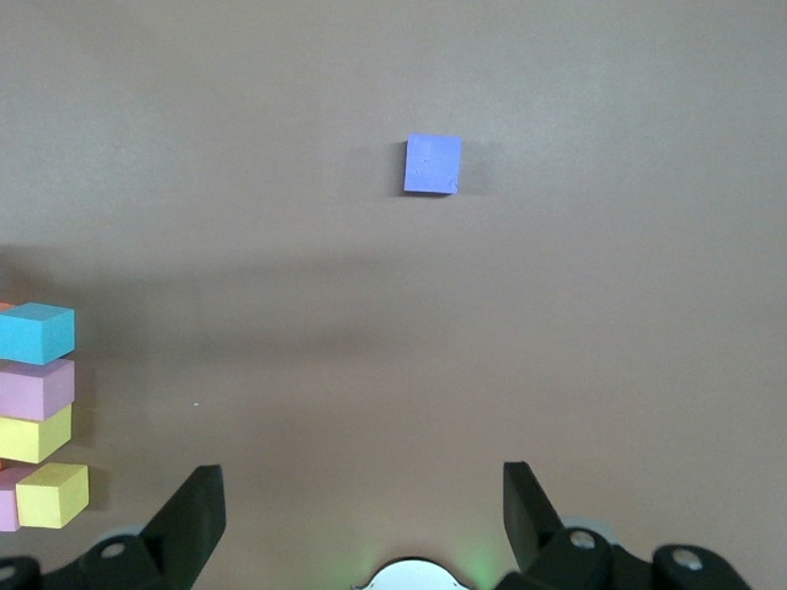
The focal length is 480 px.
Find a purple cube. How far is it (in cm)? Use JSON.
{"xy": [433, 154], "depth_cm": 52.9}
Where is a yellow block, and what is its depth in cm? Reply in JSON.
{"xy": [53, 494], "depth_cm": 65.4}
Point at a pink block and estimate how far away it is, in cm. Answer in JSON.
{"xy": [33, 392], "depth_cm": 61.4}
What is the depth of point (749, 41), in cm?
54.0
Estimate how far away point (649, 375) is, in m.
0.637
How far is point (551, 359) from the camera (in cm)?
63.7
